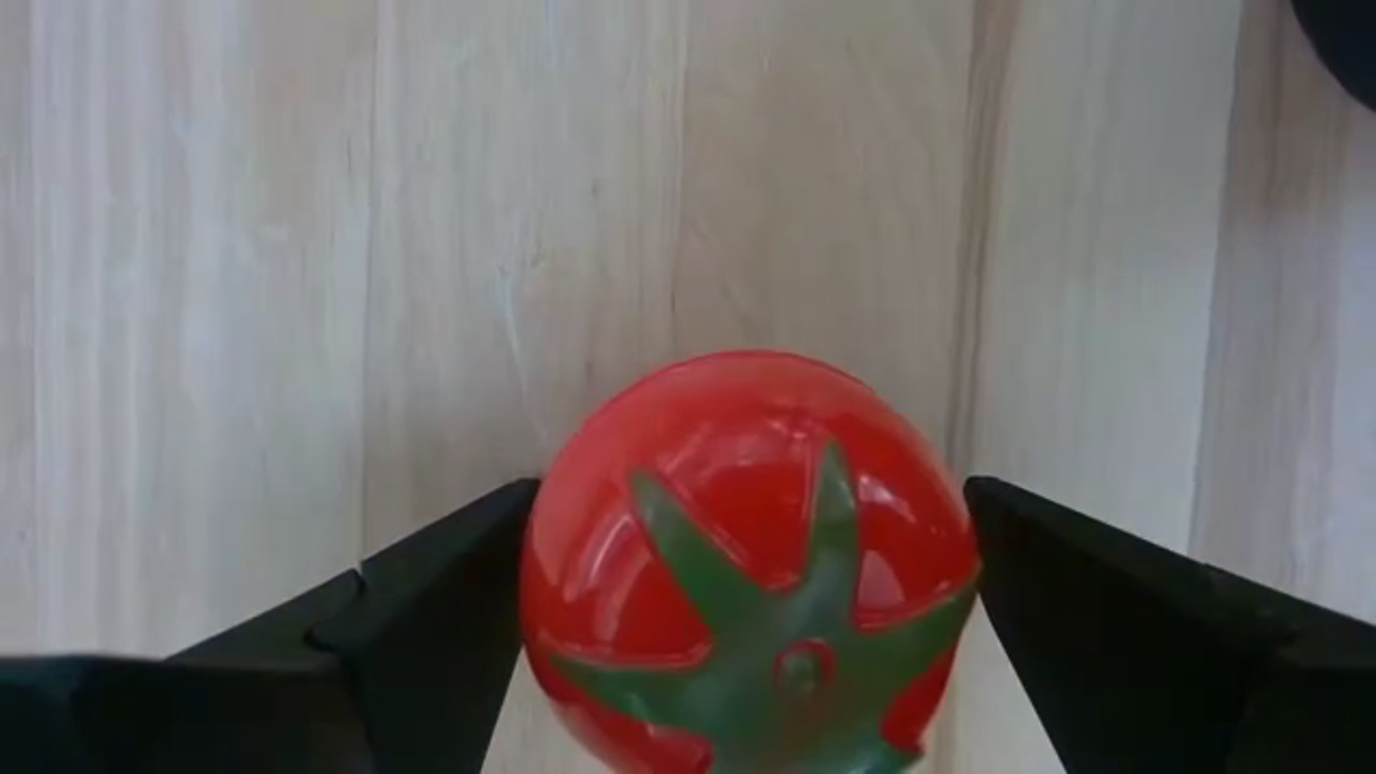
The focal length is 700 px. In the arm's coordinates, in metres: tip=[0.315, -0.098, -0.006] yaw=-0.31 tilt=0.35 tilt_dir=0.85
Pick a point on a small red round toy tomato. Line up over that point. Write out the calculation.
Small red round toy tomato: at (749, 564)
Spot straight below the gripper: (757, 515)
Gap right in the image: about -0.009 m
Gap up in the image: about 0.002 m
Image right, in the arm's axes = (cos(yaw), sin(yaw)) = (cos(-0.31), sin(-0.31)) = (0.952, -0.305)
Image up, in the arm's axes = (-sin(yaw), cos(yaw)) = (0.305, 0.952)
Move = gap right * image right + gap up * image up = -0.009 * (0.952, -0.305) + 0.002 * (0.305, 0.952) = (-0.008, 0.005) m
Target = tip + move = (0.315, -0.098) + (-0.008, 0.005) = (0.307, -0.093) m
Length of the move = sqrt((-0.008)^2 + 0.005^2) = 0.009 m
Lined up before moving (within 0.02 m)? 0.009 < 0.02, so yes
